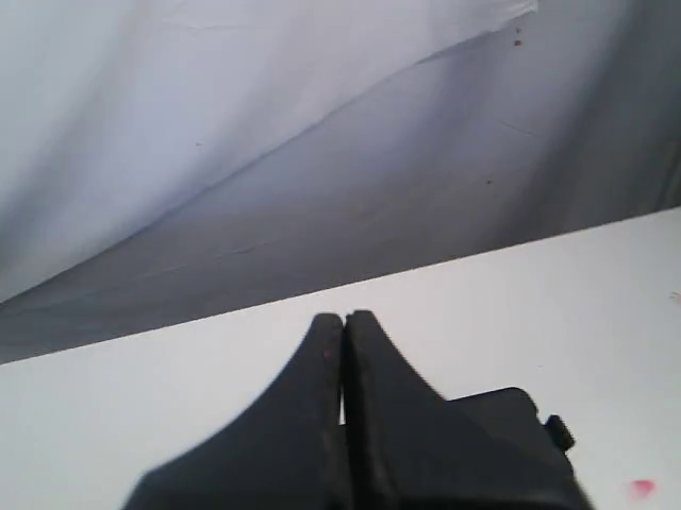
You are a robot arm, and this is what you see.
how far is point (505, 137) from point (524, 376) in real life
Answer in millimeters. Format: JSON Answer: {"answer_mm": 507}
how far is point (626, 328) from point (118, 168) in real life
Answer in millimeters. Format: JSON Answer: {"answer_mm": 635}
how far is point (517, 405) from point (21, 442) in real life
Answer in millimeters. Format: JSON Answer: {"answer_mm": 422}
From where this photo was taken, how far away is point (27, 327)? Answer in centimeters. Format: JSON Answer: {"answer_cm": 81.7}
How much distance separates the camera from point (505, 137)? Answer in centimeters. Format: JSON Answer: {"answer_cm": 89.7}
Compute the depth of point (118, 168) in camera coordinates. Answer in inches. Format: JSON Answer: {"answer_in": 27.5}
